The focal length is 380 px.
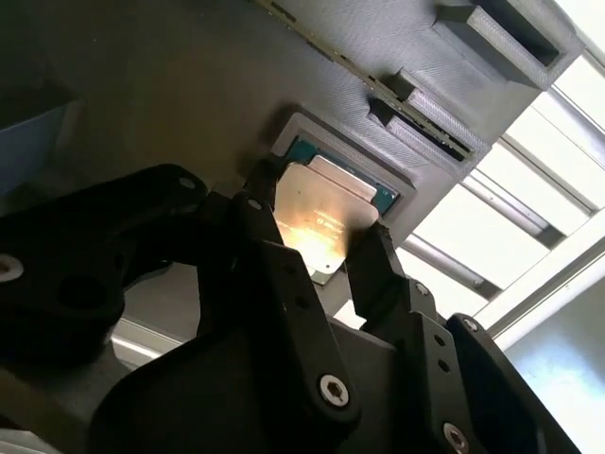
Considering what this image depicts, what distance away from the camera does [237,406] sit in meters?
0.06

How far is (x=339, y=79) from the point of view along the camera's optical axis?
134 millimetres

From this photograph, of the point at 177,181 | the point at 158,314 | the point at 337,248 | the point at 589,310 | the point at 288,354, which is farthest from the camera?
the point at 589,310

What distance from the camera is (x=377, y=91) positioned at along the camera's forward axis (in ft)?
0.40

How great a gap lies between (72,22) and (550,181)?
198 mm

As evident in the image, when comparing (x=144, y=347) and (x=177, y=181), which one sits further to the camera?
(x=144, y=347)

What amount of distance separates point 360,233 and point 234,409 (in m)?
0.10

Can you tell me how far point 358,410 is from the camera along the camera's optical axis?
0.06 metres

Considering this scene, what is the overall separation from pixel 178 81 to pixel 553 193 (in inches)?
6.55

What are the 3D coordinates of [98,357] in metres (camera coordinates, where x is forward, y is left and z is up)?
(0.064, 0.035, -0.023)

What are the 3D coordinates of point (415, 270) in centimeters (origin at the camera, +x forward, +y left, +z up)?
(18.8, -5.7, -2.2)

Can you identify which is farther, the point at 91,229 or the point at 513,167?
the point at 513,167

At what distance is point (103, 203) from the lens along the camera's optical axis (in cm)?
8.5

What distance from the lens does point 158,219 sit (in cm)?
9.3

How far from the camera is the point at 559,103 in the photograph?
0.15m

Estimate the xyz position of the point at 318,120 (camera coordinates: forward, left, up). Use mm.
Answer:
(140, -6, 40)

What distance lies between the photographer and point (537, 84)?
0.378 feet

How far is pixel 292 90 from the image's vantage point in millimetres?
135

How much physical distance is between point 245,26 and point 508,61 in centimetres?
8.5

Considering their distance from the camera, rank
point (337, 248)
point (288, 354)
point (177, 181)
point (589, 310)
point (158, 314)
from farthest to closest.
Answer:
point (589, 310) > point (158, 314) > point (337, 248) > point (177, 181) > point (288, 354)

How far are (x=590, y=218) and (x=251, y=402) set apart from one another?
18.6cm

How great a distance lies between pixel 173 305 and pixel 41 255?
0.416 ft

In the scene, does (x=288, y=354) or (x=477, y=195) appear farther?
(x=477, y=195)
